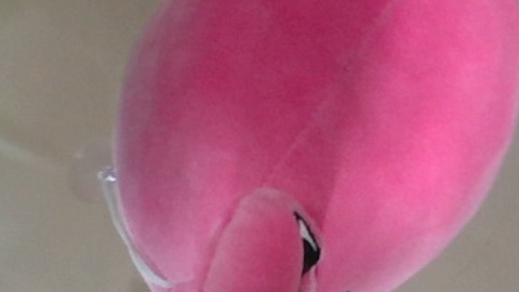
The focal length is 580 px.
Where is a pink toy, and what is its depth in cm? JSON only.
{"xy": [321, 97], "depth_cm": 15.6}
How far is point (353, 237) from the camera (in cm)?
15.2
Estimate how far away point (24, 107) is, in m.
0.74
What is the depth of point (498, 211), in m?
0.58
